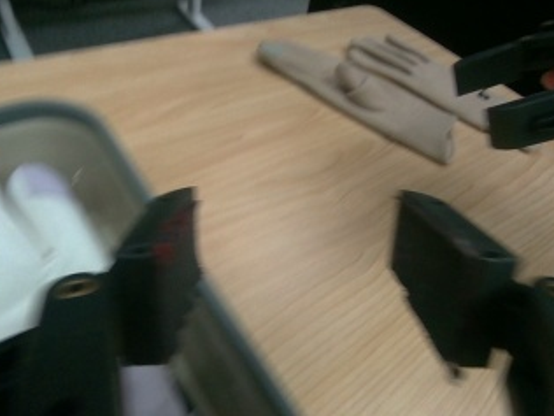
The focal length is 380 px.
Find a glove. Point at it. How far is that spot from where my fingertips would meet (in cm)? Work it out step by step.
Where the fingertips would meet: at (293, 230), depth ≈ 11.4 cm
Glove: at (363, 95), depth ≈ 40.0 cm
Forward = object depth − fingertip depth = 40.0 − 11.4 = 28.6 cm
Right of the fingertips ≈ 9.8 cm
Down from the fingertips ≈ -12.3 cm
Total distance = √(forward² + right² + down²) = √(28.6² + 9.8² + (-12.3)²) = 32.6 cm
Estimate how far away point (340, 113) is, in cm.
40.7
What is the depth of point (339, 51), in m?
0.50
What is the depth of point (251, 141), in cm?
35.4
